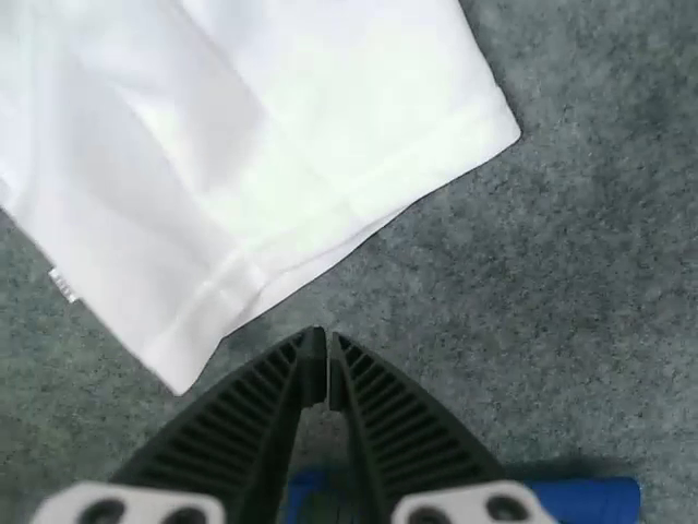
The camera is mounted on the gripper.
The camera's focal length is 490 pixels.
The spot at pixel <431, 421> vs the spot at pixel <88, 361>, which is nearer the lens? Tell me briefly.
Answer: Going with the spot at pixel <431, 421>.
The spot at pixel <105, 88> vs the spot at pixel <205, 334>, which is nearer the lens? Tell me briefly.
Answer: The spot at pixel <105, 88> sits closer.
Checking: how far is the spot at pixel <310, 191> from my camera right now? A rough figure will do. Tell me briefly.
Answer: Around 186 millimetres.
